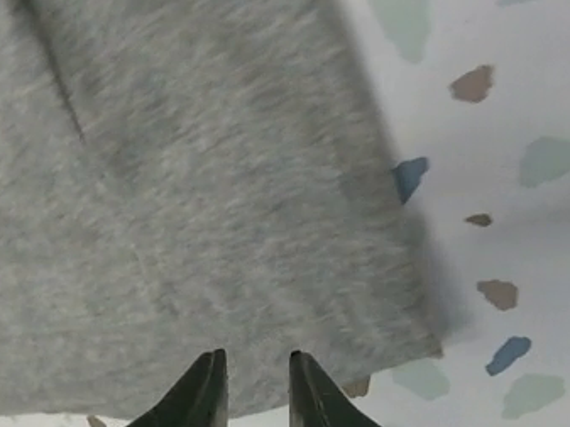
the grey cloth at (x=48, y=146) offset left or right of the gripper:
Left: 64 mm
gripper advance needed to reach the grey cloth:
81 mm
